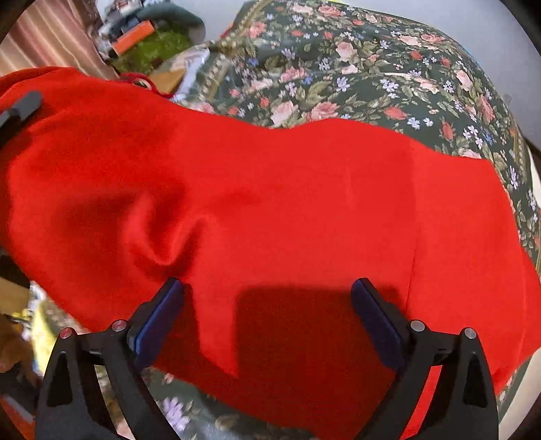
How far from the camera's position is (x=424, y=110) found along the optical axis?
15.6 centimetres

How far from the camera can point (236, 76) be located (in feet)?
1.211

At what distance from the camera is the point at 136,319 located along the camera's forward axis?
0.223 ft

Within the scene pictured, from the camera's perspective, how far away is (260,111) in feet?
0.991

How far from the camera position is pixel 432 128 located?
148 mm

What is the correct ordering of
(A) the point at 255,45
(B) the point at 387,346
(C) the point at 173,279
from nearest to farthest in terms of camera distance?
(B) the point at 387,346 → (C) the point at 173,279 → (A) the point at 255,45

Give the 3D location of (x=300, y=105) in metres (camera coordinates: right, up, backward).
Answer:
(0.042, 0.157, -0.260)

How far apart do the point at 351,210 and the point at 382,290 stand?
57 mm

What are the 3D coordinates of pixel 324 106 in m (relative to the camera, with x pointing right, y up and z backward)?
(0.067, 0.138, -0.228)

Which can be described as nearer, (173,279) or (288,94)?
(173,279)

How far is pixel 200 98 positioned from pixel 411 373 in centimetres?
48.4

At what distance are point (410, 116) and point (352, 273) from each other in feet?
0.539

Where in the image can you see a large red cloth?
(272, 187)

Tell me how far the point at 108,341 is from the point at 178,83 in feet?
2.345

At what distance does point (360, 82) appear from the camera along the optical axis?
0.675 ft

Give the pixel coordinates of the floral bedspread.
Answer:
(376, 63)

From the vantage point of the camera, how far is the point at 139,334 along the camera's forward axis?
0.199ft

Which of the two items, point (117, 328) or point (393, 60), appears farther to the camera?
point (393, 60)

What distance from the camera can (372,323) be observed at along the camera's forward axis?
8.1 centimetres
